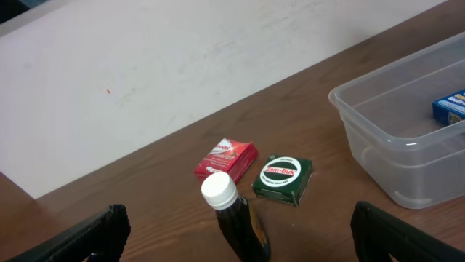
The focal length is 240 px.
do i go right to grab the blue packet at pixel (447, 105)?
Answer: Yep
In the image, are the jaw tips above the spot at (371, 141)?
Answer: Nope.
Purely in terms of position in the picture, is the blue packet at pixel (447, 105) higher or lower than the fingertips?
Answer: The blue packet at pixel (447, 105) is higher in the picture.
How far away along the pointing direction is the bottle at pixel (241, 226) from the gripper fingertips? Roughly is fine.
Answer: About 9 centimetres.
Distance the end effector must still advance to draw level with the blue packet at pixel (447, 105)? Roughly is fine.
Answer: The blue packet at pixel (447, 105) is 20 centimetres ahead.
